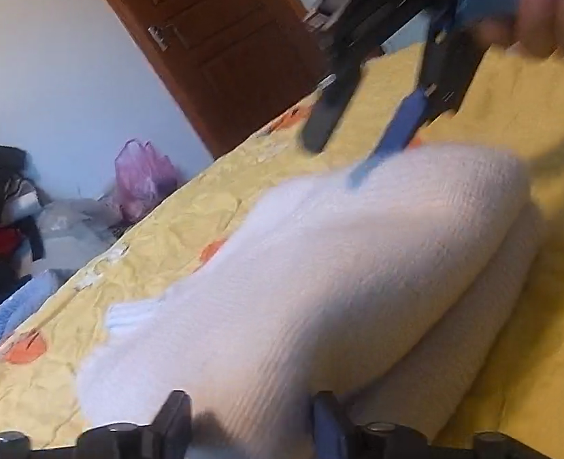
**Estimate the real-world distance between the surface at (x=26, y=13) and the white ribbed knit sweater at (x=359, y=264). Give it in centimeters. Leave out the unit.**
252.7

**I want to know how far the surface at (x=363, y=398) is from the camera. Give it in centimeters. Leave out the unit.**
16.4

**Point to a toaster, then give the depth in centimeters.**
not in frame

